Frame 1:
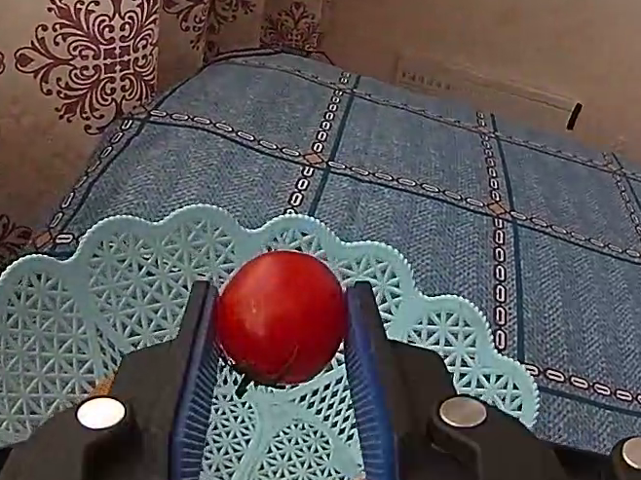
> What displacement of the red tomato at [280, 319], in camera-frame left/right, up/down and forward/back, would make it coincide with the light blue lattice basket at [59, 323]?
87 millimetres to the left, 37 millimetres down, 113 millimetres forward
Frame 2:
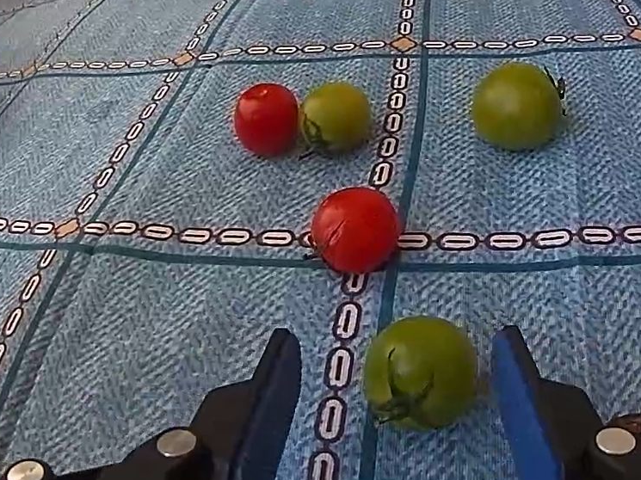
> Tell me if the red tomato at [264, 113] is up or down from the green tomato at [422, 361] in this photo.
up
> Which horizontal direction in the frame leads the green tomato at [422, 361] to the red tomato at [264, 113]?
left
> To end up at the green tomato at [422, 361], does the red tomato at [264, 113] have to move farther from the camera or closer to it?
closer
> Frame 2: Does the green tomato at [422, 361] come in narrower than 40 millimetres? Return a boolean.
true
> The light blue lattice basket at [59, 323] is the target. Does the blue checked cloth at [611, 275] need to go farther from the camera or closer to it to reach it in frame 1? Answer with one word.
closer
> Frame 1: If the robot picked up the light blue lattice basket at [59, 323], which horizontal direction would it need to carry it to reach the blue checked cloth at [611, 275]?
right
